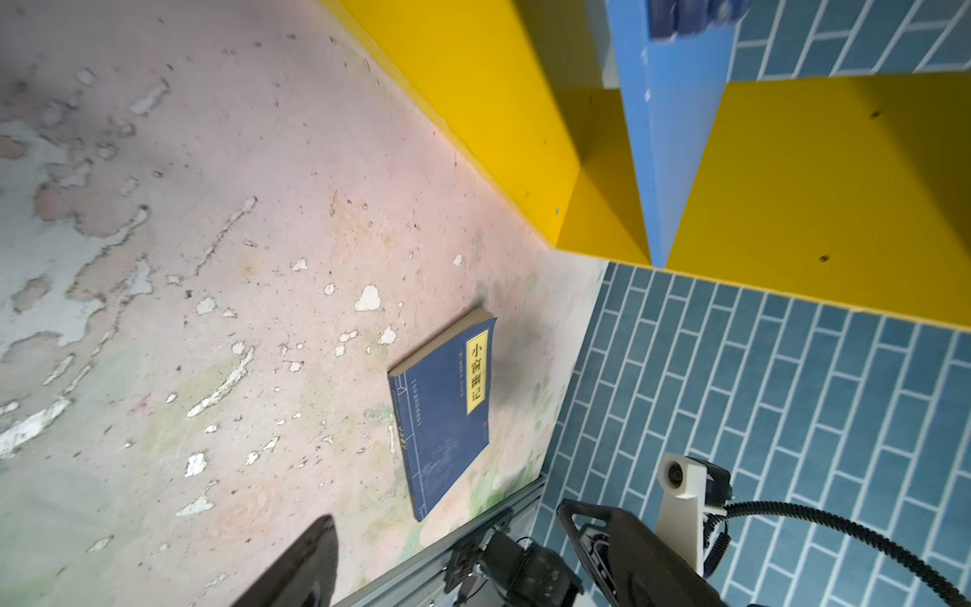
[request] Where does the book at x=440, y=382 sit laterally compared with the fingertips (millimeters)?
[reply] 27 mm left
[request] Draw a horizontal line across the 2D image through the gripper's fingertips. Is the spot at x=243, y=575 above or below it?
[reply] below
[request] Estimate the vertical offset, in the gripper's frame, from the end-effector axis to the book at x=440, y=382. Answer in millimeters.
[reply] 95 mm down
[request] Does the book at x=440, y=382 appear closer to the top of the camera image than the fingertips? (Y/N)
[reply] Y
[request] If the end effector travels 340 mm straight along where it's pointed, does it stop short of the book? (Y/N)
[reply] N
